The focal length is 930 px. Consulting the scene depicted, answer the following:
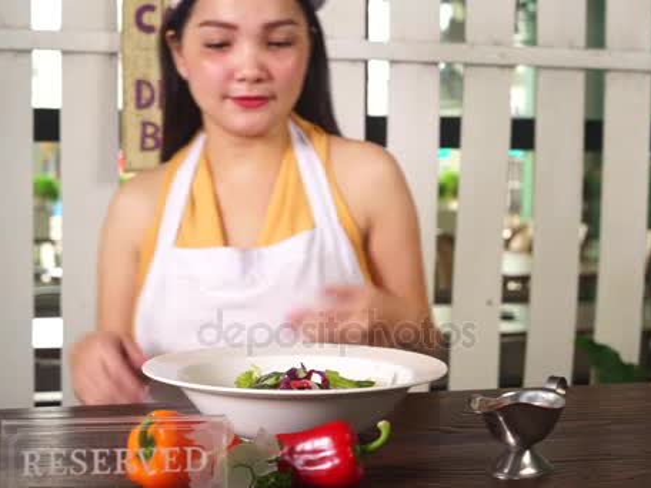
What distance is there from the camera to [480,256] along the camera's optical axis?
8.62 ft

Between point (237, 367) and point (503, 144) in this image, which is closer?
point (237, 367)

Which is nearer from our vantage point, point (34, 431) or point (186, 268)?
point (34, 431)

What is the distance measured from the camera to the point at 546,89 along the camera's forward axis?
2.64 metres

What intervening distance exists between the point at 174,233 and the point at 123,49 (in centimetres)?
46

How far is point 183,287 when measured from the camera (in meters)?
2.21

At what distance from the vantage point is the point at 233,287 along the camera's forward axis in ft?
7.25

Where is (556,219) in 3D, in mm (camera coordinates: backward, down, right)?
(-2693, -72, 668)

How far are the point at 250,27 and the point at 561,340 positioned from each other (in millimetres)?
1308

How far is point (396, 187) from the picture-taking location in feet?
7.89

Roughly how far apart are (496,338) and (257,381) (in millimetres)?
1482

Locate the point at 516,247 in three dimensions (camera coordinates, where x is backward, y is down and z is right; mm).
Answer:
(-3597, 14, 737)

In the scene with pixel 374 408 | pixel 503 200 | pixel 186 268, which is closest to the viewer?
pixel 374 408

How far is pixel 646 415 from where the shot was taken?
149 cm

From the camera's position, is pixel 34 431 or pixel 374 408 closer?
pixel 34 431

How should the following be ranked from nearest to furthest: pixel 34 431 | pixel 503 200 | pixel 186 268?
1. pixel 34 431
2. pixel 186 268
3. pixel 503 200

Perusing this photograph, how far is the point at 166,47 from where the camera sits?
7.30ft

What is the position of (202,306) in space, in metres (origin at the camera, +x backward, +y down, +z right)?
(-2.19, 0.15, -0.29)

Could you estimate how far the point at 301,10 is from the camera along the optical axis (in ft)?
7.41

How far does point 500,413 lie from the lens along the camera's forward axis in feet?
3.68

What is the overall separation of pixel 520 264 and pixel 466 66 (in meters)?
1.04

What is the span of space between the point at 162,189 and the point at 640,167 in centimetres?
142

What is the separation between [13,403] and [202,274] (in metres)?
0.62
